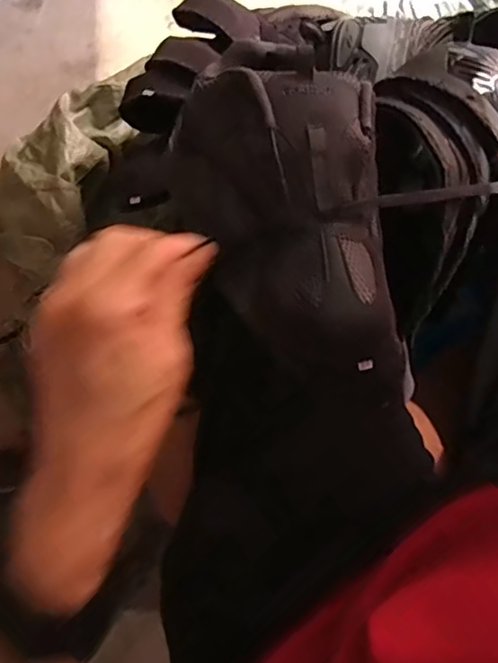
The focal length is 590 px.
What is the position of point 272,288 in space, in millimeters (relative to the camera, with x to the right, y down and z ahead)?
(15, -28, 367)

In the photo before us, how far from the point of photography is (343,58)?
1.687 ft

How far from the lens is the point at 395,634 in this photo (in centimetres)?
28.6

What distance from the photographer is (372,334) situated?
352 millimetres

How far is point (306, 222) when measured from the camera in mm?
357

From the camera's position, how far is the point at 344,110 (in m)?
0.362

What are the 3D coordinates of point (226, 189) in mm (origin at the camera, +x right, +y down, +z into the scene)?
(-15, -94, 376)

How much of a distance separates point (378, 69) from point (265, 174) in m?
0.237

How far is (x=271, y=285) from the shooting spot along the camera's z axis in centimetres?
36.8

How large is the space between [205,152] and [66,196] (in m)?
0.400

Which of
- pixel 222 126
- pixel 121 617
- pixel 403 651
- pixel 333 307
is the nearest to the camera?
pixel 403 651

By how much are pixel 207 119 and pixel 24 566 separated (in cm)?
27.1

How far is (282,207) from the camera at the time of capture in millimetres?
360

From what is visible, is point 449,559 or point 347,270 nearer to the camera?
point 449,559

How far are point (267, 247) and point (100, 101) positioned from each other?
1.675ft

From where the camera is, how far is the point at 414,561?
308mm

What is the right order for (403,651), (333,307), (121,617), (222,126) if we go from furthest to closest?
(121,617) > (222,126) > (333,307) > (403,651)

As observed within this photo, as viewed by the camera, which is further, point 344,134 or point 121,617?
point 121,617

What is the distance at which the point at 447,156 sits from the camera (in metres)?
0.391

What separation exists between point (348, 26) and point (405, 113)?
0.179m

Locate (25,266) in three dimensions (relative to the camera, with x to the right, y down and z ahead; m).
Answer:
(-0.285, -0.087, 0.758)

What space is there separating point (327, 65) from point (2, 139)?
0.601 m
